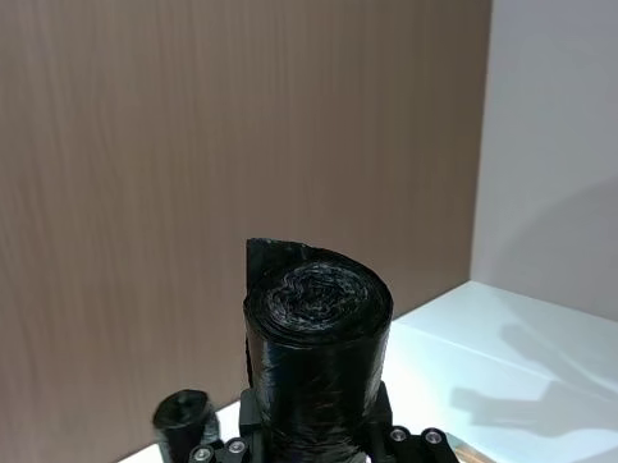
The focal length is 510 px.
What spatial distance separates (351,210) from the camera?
701 millimetres

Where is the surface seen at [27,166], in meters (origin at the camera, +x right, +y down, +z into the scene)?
(-0.236, -0.054, 0.414)

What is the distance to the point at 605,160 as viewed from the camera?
76.2 centimetres

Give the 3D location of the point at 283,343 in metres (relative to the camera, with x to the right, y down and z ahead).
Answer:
(-0.008, 0.034, 0.151)

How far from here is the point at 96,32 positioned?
1.412ft

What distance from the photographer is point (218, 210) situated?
0.551 meters

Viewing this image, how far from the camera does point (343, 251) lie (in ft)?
2.318

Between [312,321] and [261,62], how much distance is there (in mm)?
455

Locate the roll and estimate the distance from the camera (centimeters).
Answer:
[319,339], 15.2 centimeters

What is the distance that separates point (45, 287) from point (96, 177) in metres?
0.108

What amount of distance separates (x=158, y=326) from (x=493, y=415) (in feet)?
1.149

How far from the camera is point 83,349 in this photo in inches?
18.74

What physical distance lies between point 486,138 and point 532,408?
0.544m

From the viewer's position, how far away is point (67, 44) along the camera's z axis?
1.366ft

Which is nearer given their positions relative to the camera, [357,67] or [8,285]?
[8,285]

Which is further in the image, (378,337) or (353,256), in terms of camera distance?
(353,256)

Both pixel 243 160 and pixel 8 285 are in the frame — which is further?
pixel 243 160

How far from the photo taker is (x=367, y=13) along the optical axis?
2.127 feet
